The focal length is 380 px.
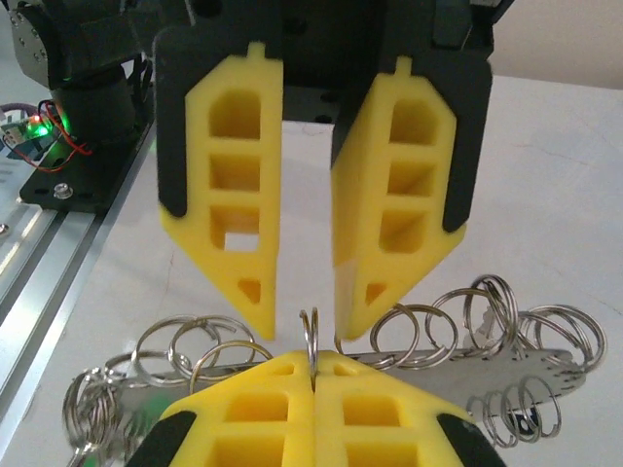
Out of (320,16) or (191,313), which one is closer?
(320,16)

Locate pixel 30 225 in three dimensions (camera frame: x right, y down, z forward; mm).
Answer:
(-217, -6, 295)

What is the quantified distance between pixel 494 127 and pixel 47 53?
45.8 centimetres

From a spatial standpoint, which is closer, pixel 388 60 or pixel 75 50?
pixel 388 60

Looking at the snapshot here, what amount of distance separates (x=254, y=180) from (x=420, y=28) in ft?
0.157

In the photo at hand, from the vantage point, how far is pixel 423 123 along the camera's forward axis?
8.6 cm

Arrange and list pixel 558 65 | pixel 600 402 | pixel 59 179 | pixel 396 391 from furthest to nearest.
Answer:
pixel 558 65 → pixel 59 179 → pixel 600 402 → pixel 396 391

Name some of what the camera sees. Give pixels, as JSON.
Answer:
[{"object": "thin grey metal ring", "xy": [310, 335]}]

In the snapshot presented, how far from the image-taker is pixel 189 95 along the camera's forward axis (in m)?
0.077

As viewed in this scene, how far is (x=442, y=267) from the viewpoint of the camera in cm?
31.3

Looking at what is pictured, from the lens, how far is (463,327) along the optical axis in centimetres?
27.6

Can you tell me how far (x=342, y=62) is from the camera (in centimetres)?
10.6

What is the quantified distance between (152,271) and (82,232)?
72 mm

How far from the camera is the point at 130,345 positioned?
24.1 centimetres

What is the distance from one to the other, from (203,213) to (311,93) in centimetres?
6.0

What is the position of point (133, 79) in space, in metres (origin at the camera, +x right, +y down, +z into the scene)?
(-0.189, -0.166, 0.409)

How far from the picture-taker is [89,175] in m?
0.323

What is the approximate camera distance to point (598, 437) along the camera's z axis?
23.5 cm
